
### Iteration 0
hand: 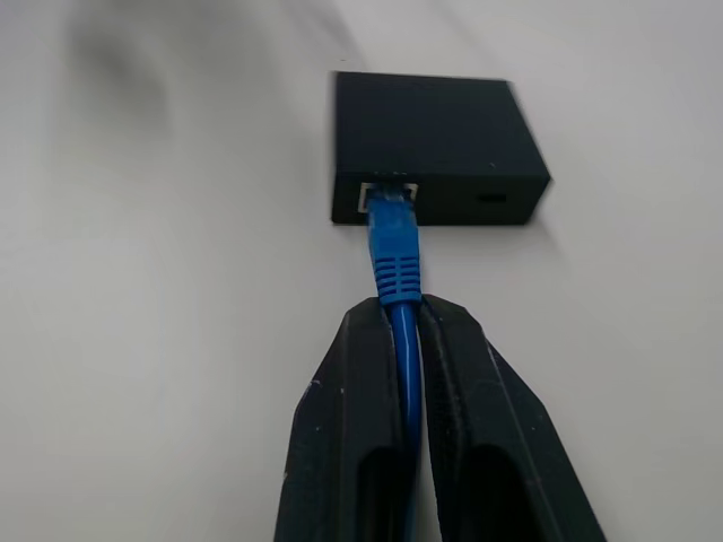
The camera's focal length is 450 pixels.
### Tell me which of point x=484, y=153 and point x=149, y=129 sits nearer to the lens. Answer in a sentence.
When point x=484, y=153 and point x=149, y=129 are compared by distance to the camera, the closer is point x=484, y=153.

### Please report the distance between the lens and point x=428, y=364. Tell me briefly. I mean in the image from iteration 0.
Point x=428, y=364 sits 7.8 cm from the camera.


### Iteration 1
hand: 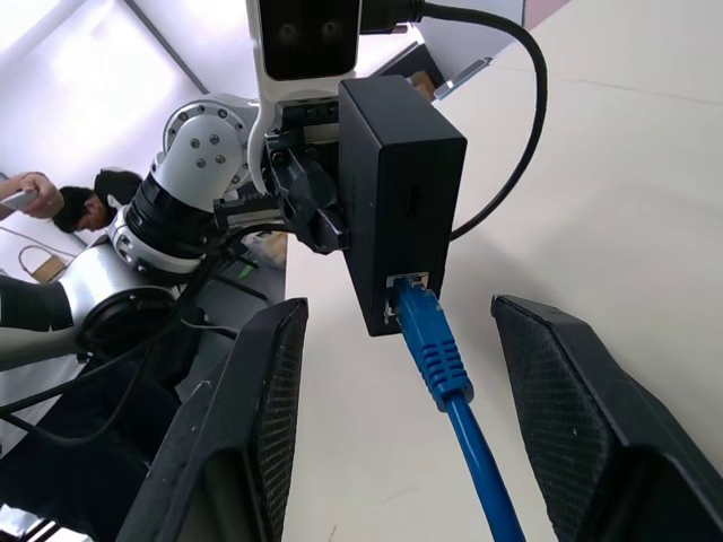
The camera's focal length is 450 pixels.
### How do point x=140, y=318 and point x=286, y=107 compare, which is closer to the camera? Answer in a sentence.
Looking at point x=140, y=318 and point x=286, y=107, the camera sits closer to point x=286, y=107.

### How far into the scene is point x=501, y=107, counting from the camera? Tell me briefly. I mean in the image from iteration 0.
Looking through the camera, point x=501, y=107 is about 12.1 cm away.

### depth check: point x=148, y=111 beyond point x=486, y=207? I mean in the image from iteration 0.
yep


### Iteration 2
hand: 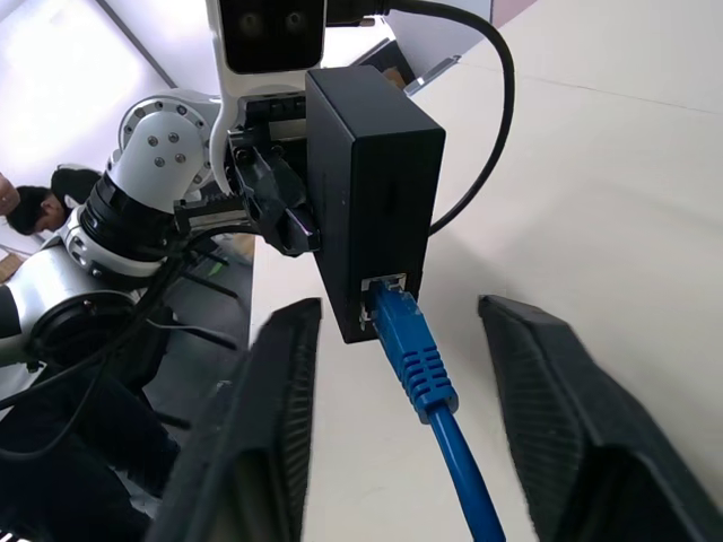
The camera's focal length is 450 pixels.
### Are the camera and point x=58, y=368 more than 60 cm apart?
nope

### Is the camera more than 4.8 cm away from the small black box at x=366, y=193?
yep

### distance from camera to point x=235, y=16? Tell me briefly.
From the lens, point x=235, y=16 is about 14.7 cm away.

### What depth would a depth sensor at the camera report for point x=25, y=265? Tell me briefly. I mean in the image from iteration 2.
Point x=25, y=265 lies at roughly 28.1 cm from the camera.

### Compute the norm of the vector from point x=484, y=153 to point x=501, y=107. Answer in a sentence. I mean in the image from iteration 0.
Point x=501, y=107 lies at a distance from point x=484, y=153 of about 2.0 cm.

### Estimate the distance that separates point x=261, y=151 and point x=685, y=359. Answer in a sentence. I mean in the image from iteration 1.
A straight line from point x=261, y=151 to point x=685, y=359 would be 20.7 cm long.

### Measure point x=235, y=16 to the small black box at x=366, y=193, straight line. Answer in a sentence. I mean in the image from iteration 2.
The estimated distance from the small black box at x=366, y=193 to point x=235, y=16 is 8.7 cm.

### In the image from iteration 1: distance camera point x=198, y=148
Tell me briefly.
Point x=198, y=148 sits 25.9 cm from the camera.

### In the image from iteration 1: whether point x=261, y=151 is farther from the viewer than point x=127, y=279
nope

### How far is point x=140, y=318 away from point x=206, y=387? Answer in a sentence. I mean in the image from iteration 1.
A string stretched from point x=140, y=318 to point x=206, y=387 would measure 25.4 cm.

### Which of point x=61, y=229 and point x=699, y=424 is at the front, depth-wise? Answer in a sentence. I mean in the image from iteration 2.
Of point x=61, y=229 and point x=699, y=424, nearest the camera position is point x=699, y=424.

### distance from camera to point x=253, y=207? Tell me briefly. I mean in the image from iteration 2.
Looking through the camera, point x=253, y=207 is about 17.8 cm away.

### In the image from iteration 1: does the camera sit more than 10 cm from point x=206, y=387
nope

